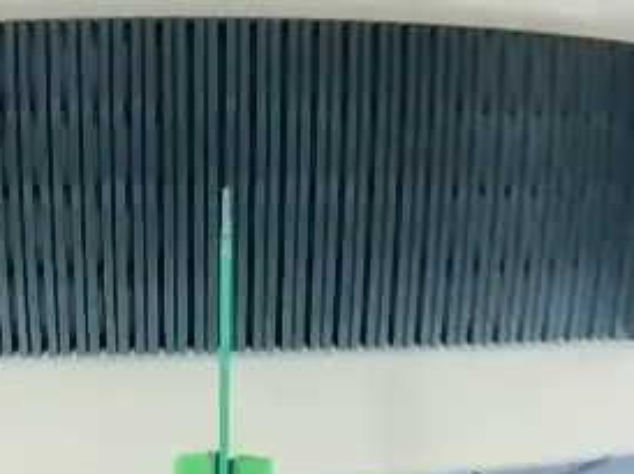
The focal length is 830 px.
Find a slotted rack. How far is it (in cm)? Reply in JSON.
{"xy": [440, 190], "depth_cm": 43.2}
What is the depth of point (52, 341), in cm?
43.5
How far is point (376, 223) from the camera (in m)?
0.43
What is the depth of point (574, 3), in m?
0.43
